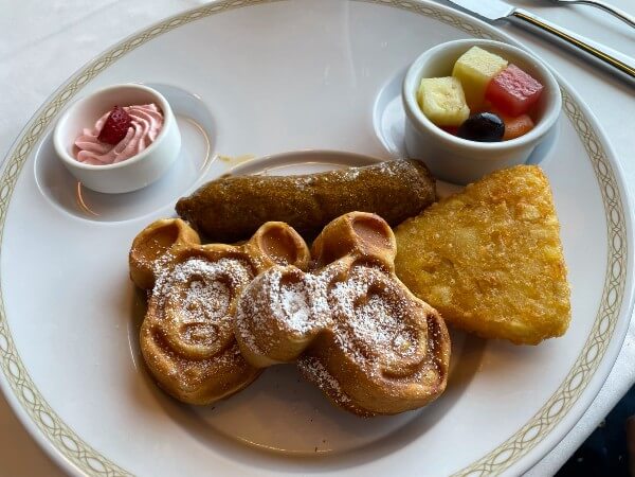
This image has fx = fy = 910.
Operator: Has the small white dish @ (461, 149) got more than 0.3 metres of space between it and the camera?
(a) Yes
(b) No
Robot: (a) Yes
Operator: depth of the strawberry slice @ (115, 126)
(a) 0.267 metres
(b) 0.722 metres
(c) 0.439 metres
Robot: (c) 0.439 metres
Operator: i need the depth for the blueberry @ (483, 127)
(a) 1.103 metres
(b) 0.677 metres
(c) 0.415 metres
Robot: (c) 0.415 metres
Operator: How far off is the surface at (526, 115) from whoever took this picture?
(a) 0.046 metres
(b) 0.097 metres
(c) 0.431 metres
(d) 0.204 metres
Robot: (c) 0.431 metres
